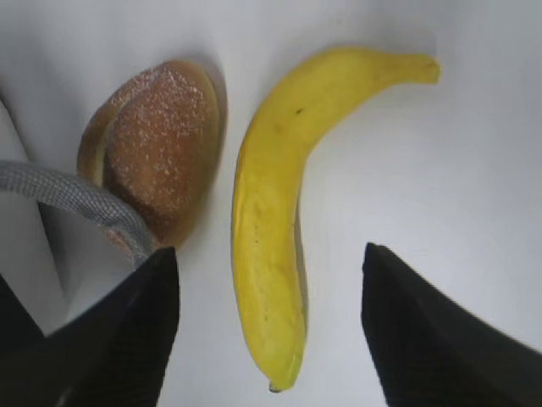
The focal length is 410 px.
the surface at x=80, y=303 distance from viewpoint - 28.9cm
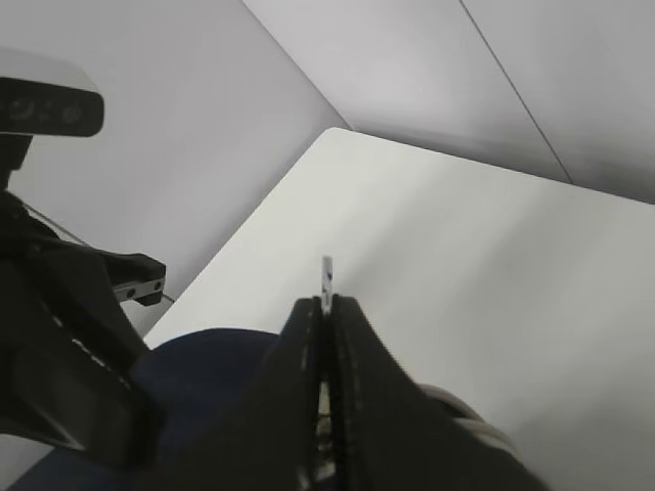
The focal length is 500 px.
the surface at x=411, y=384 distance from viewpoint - 8.2cm
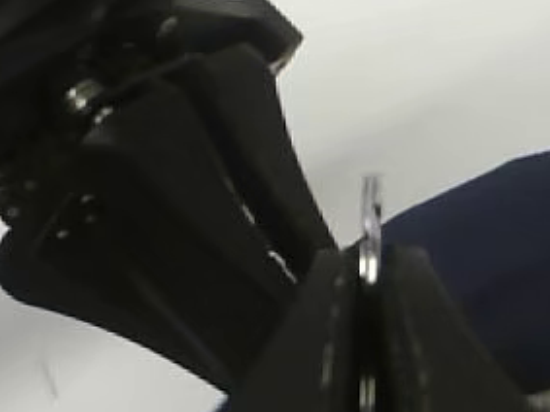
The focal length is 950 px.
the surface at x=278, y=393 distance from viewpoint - 8.6cm
